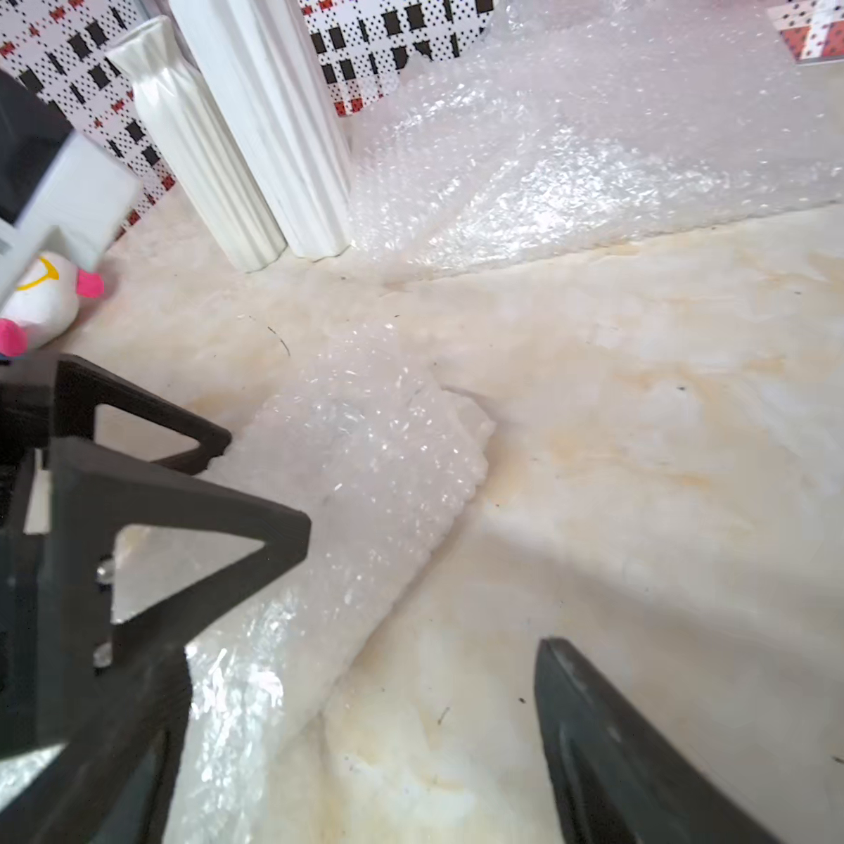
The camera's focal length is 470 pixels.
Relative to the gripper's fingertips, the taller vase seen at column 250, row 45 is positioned 2.9 inches to the left, 6.0 inches up and 12.4 inches forward.
